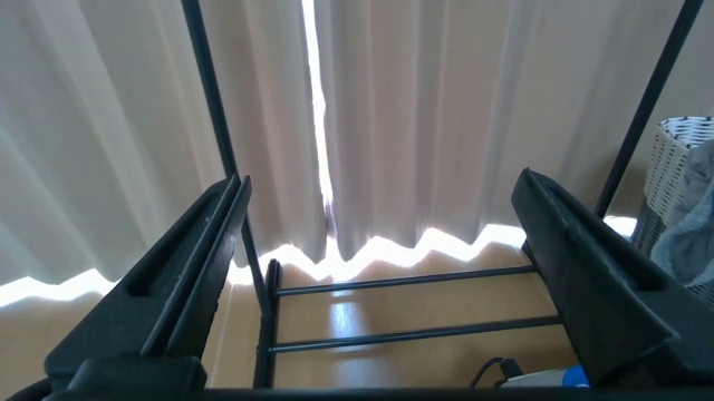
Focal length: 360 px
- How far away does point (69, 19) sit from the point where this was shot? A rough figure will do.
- 63 cm
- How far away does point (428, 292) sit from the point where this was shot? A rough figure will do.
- 97 cm
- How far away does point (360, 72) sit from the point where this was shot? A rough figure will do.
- 75 cm
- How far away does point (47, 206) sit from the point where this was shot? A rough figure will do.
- 88 cm
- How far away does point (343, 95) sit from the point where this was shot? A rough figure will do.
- 76 cm
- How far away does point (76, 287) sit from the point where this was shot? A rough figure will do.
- 104 cm
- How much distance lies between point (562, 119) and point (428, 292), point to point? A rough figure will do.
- 54 cm
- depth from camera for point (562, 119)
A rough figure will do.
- 85 cm
